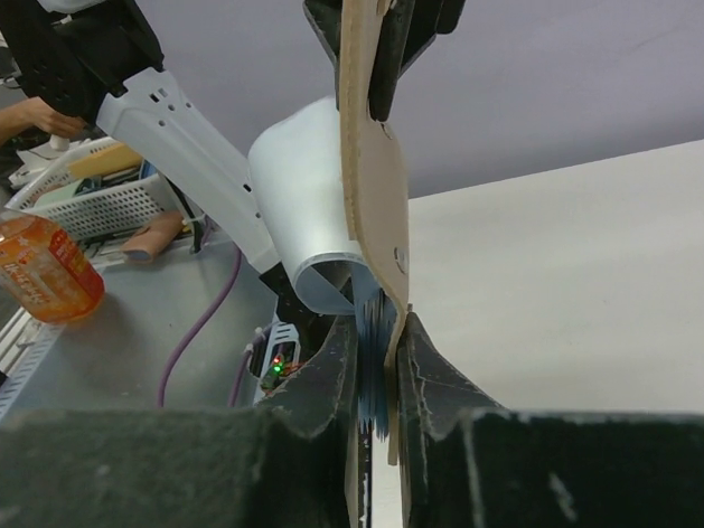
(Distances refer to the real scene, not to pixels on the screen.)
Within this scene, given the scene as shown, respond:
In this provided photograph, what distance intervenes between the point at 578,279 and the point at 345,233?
0.480m

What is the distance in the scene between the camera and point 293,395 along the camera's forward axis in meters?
0.084

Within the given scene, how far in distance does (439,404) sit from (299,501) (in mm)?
31

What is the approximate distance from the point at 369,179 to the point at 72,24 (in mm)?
367

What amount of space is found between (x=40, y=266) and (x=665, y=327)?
756 millimetres

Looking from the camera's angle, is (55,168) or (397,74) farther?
(55,168)

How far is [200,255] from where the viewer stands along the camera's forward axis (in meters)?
0.787

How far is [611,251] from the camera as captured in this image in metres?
0.545

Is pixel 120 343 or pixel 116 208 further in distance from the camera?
pixel 116 208

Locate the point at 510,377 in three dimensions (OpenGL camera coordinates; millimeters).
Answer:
(154, -110, -458)

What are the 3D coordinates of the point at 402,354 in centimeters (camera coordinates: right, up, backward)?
(1.2, -2.0, -11.0)

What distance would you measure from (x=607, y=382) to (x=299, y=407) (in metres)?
0.430

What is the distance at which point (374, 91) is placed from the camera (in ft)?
0.428

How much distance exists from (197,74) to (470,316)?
501 millimetres

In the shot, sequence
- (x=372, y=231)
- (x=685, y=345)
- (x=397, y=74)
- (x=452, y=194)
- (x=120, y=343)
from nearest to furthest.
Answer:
(x=372, y=231) < (x=397, y=74) < (x=685, y=345) < (x=120, y=343) < (x=452, y=194)

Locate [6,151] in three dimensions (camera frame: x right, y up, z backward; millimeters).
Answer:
(-832, 271, -1222)

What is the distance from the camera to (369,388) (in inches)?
4.77

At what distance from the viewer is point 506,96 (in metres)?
0.686

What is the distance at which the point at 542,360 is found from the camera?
0.461 m

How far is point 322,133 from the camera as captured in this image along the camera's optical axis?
155 millimetres

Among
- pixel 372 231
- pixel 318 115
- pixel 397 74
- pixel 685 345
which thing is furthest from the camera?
pixel 685 345

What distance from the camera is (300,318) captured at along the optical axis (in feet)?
1.585

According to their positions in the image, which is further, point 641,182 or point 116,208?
point 116,208
